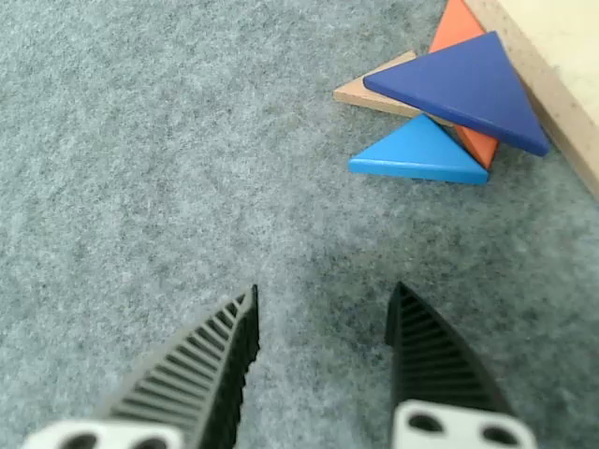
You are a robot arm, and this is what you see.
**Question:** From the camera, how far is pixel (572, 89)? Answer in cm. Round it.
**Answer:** 13

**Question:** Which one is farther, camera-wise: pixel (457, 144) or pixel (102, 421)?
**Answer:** pixel (457, 144)

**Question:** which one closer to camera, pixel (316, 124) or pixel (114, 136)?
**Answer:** pixel (316, 124)

